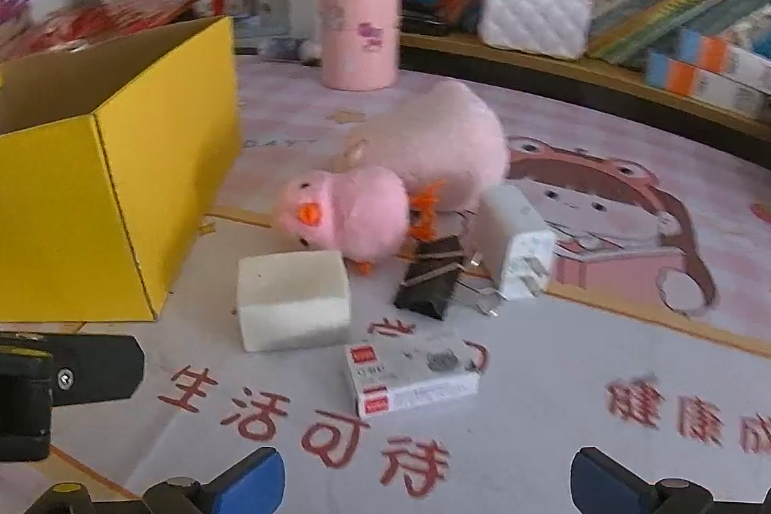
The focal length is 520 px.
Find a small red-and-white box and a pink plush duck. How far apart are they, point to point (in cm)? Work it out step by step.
Small red-and-white box: at (402, 372), depth ≈ 21.9 cm
Pink plush duck: at (356, 212), depth ≈ 25.7 cm
Difference across the image ≈ 8.1 cm
Depth difference = 25.7 − 21.9 = 3.8 cm
Distance = √(difference across the image² + depth difference²) = √(8.1² + 3.8²) = 8.9 cm
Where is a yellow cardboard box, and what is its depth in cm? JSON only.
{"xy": [53, 190], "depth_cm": 18.6}
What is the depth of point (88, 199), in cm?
19.3
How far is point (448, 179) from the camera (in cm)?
29.9
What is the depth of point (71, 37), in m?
0.564
